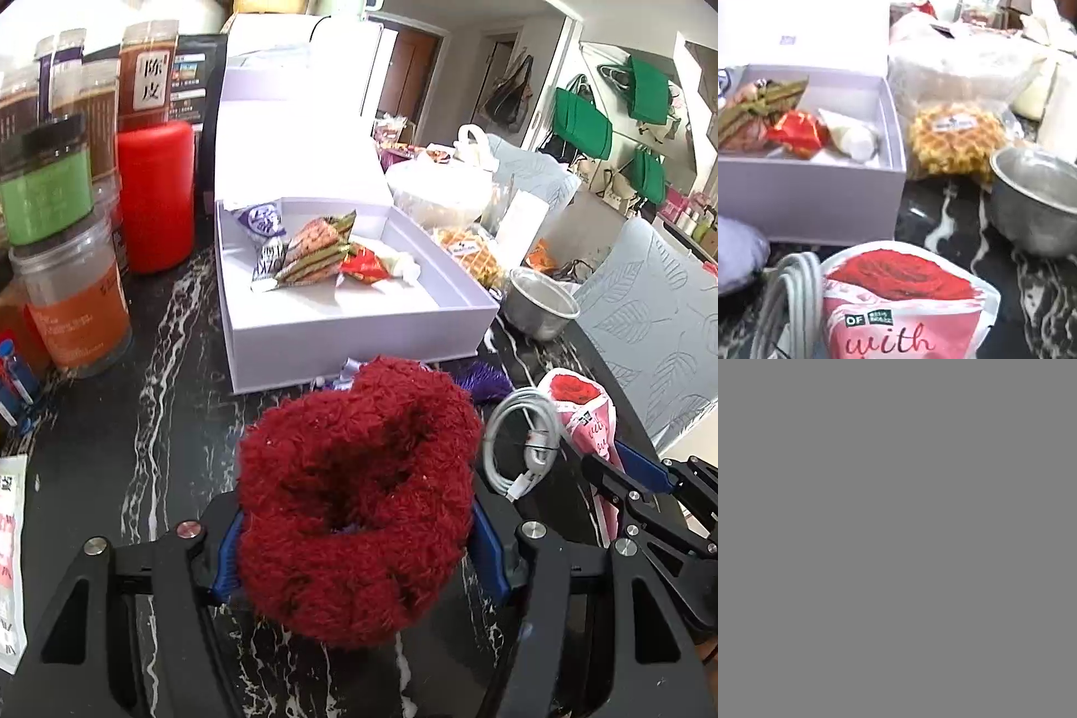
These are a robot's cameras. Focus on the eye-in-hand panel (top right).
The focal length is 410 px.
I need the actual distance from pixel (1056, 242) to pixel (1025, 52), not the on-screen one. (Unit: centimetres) 24.2 cm
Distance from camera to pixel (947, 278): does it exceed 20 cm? No
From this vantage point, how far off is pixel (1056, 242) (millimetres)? 265 mm
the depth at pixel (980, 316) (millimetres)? 133 mm
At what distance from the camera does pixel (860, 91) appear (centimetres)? 43.3 cm
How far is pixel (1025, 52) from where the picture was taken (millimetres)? 420 mm
